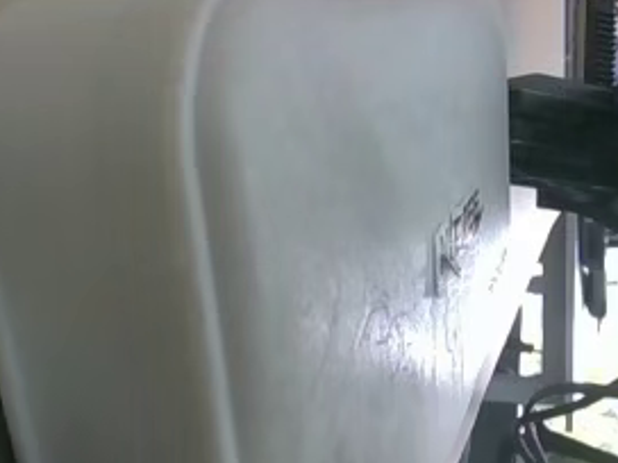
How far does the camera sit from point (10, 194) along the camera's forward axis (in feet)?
0.236

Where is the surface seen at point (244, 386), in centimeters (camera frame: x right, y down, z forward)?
(-0.5, 1.3, 7.1)

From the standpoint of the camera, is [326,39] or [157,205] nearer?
[157,205]

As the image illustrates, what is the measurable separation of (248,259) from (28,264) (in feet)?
0.060

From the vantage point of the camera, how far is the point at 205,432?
71 mm

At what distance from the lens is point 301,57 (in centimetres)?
8.7

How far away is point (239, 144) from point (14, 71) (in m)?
0.019

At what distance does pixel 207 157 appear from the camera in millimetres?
69

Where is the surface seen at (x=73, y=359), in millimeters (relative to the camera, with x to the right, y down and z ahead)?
(-19, 11, 73)

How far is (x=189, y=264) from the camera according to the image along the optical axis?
2.71 inches

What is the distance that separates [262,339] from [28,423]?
0.022 m

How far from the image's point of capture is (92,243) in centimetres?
7.0

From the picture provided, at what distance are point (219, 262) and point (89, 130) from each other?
0.014 m

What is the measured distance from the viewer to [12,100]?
0.072m

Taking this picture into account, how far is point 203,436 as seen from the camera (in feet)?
0.232

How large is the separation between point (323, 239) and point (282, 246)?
0.012m

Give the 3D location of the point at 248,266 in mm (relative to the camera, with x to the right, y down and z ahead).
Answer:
(-5, 3, 71)

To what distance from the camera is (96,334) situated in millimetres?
72
